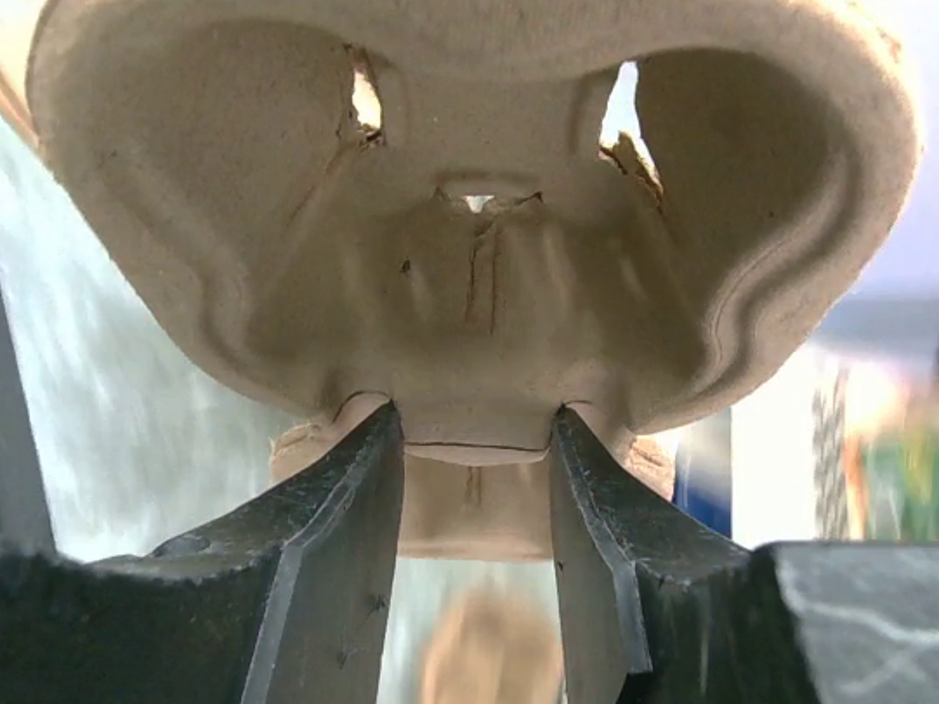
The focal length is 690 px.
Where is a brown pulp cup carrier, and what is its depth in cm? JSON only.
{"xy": [466, 264], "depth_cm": 13.9}
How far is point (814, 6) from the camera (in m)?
0.066
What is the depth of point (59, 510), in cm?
48.0
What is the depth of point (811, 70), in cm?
7.1
